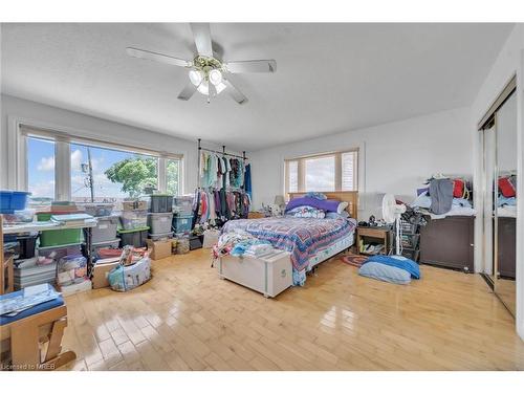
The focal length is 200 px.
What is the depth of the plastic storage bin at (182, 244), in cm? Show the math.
Edges: (183, 235), (182, 254)
True size ≈ 36.4 cm
Size in the image = √((183 − 182)² + (254 − 235)²) = 19 px
Distance = focal length × true size / size in the image = 200 × 36.4 / 19 = 383.2 cm
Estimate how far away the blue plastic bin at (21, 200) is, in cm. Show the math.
Edges: (19, 190), (19, 211)
True size ≈ 22.5 cm
Size in the image = 211 − 190 = 21 px
Distance = focal length × true size / size in the image = 200 × 22.5 / 21 = 214.3 cm
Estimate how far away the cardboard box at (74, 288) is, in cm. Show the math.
Edges: (61, 293), (91, 283)
True size ≈ 36.4 cm
Size in the image = √((91 − 61)² + (293 − 283)²) = 32 px
Distance = focal length × true size / size in the image = 200 × 36.4 / 32 = 227.5 cm
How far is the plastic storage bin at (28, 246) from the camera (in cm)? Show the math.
Edges: (27, 234), (27, 258)
True size ≈ 30.5 cm
Size in the image = 258 − 234 = 24 px
Distance = focal length × true size / size in the image = 200 × 30.5 / 24 = 254.2 cm
